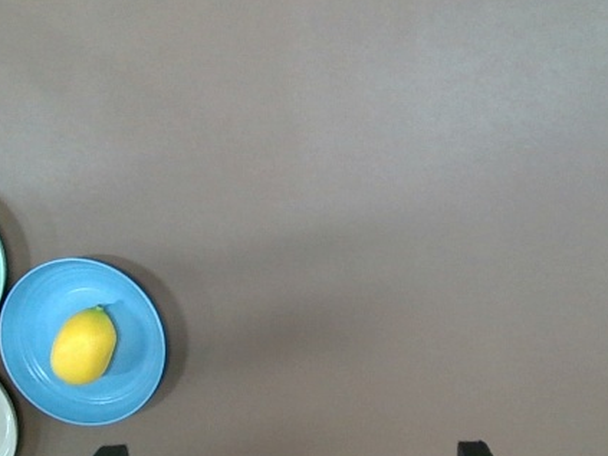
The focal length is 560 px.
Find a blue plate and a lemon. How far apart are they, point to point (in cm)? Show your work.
Blue plate: at (62, 288), depth ≈ 65.4 cm
Lemon: at (85, 343), depth ≈ 59.4 cm
Difference in the image plane ≈ 7.6 cm
Depth difference = 65.4 - 59.4 = 6.0 cm
Distance = √(difference in the image plane² + depth difference²) = √(7.6² + 6.0²) = 9.7 cm
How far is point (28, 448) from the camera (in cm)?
70.2
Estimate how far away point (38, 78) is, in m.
0.627
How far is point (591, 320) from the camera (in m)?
0.609
